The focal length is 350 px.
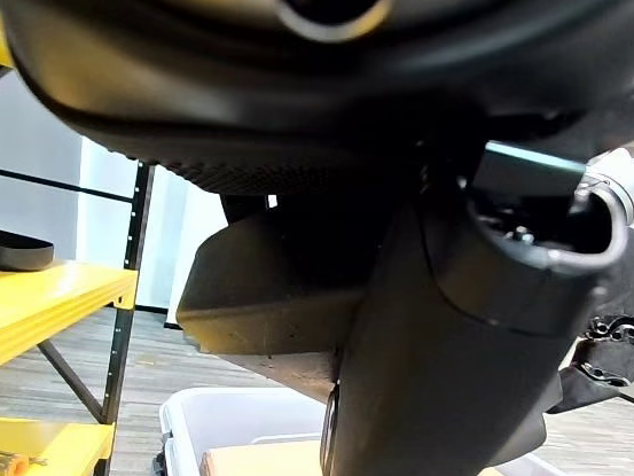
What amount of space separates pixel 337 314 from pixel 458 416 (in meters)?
0.030

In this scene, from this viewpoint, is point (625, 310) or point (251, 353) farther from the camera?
point (625, 310)

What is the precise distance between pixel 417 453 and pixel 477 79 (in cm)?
6.7

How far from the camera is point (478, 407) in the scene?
60 millimetres

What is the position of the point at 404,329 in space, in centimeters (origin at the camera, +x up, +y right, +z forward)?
(-1.6, 1.5, 5.9)

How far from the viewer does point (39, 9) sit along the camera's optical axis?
0.044 m

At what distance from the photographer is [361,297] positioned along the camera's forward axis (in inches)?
2.75

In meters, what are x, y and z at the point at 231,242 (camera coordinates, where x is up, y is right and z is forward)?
(-0.002, -0.024, 0.097)

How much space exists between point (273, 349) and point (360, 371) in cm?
2.8

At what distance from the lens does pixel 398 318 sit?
6.0 cm

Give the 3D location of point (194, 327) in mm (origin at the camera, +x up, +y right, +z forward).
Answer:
(-26, -35, 100)

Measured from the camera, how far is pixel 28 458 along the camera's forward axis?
0.664 metres

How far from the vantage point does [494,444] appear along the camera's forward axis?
0.063 meters

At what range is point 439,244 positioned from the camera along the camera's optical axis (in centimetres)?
5.4

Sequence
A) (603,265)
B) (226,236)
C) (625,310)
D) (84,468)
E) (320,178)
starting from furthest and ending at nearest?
(84,468), (625,310), (226,236), (320,178), (603,265)

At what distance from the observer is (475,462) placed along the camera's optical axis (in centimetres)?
6.6

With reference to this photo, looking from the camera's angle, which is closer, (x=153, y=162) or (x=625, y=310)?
(x=153, y=162)

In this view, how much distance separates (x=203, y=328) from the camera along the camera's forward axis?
97mm

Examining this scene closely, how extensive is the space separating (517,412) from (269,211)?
0.234 ft

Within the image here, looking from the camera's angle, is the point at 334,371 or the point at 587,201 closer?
the point at 587,201

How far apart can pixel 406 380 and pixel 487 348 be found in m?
0.015

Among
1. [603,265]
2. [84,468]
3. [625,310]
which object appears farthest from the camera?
[84,468]
